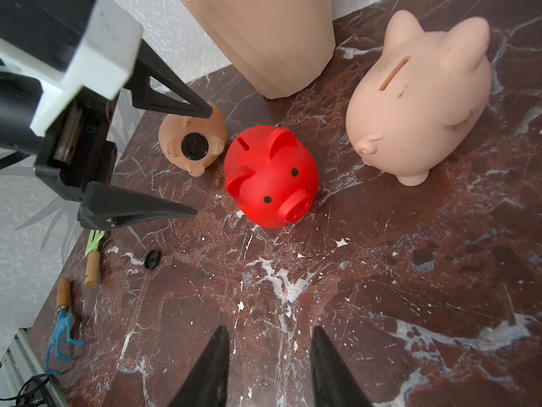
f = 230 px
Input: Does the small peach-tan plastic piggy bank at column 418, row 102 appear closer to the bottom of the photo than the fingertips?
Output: No.
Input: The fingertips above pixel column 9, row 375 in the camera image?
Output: Yes.
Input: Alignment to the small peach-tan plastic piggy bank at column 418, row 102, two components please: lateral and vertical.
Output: Right 0.113 meters; up 0.076 meters.
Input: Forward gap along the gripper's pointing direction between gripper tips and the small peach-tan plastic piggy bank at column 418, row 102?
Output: 0.126 meters.
